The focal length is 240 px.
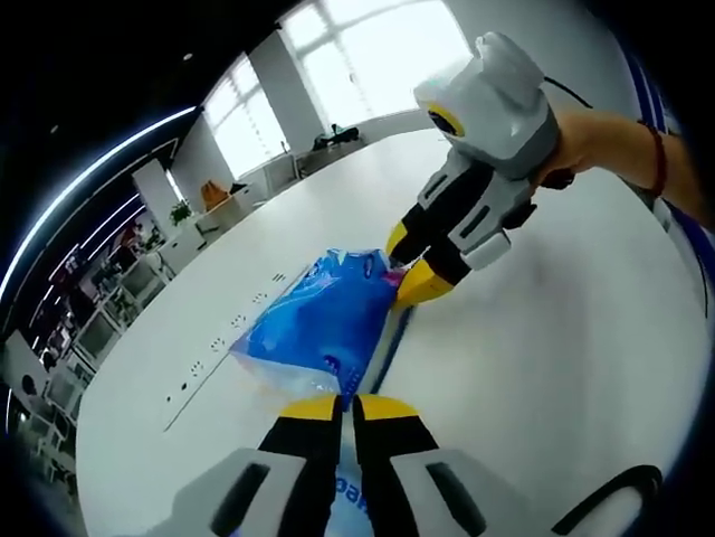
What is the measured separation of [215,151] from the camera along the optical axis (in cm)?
341.0

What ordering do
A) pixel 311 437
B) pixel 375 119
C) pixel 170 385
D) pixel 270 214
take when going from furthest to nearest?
pixel 375 119 → pixel 270 214 → pixel 170 385 → pixel 311 437

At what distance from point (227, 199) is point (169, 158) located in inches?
147.78

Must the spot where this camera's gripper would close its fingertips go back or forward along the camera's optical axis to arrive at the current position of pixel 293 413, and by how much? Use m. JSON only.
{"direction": "back", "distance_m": 0.041}

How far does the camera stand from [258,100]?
2405 mm

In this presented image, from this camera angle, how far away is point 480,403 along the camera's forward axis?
118mm

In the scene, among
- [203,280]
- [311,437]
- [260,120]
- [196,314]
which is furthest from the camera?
[260,120]

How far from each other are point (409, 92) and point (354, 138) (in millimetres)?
745

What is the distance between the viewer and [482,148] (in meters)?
0.094

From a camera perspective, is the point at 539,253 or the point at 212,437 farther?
the point at 539,253

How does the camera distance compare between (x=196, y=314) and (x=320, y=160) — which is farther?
(x=320, y=160)

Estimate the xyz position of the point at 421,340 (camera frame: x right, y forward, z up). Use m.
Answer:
(0.052, 0.173, -0.043)

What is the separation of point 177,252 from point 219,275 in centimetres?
248.1

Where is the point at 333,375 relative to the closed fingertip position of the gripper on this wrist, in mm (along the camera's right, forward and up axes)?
(-9, -1, 1)

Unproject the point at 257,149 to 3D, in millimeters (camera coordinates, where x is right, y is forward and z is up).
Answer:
(-1525, 3075, 2123)

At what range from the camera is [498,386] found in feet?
0.395

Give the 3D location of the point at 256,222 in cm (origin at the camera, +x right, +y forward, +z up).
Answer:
(-31.1, 69.2, 19.7)

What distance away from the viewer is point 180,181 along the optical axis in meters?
4.463

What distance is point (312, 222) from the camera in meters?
0.469

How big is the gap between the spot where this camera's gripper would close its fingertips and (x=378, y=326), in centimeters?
4.5

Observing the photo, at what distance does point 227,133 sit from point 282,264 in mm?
4320

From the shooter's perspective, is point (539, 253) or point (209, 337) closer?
point (539, 253)

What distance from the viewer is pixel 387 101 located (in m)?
1.834

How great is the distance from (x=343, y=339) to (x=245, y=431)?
12.4 centimetres

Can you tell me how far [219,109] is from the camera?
2.754 meters

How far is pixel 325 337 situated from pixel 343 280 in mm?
41

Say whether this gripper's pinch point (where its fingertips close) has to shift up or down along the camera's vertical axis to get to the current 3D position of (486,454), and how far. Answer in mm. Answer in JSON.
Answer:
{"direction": "down", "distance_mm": 46}
